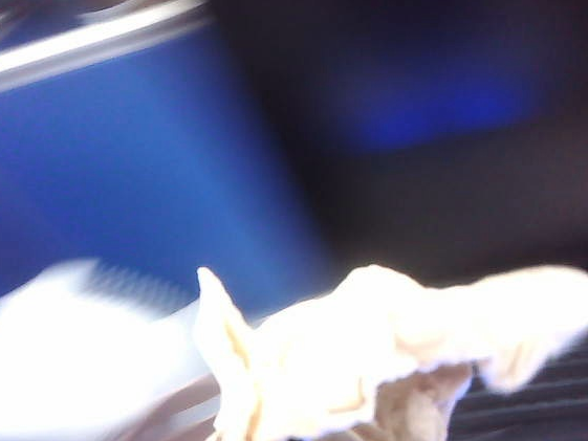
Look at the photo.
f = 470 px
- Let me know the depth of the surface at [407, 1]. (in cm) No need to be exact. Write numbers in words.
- Twenty-eight centimetres.
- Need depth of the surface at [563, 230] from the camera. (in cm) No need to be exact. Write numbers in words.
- Thirty-nine centimetres.
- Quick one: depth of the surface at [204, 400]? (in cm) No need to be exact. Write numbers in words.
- Thirty-one centimetres.
